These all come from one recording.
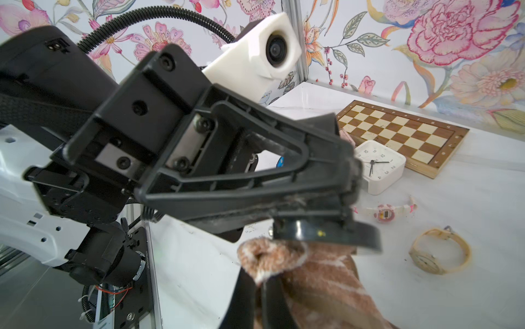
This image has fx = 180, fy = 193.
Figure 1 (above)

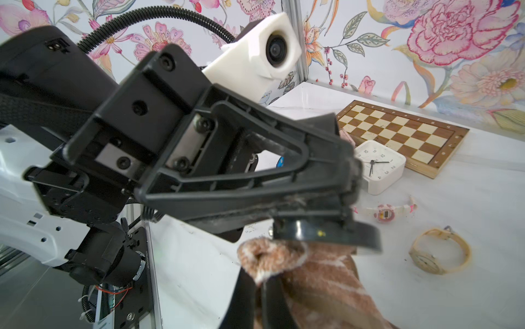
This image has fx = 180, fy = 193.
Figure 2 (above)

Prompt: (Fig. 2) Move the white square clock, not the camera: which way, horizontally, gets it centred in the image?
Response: Left

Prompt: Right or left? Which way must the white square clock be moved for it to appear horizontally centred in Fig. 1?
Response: Left

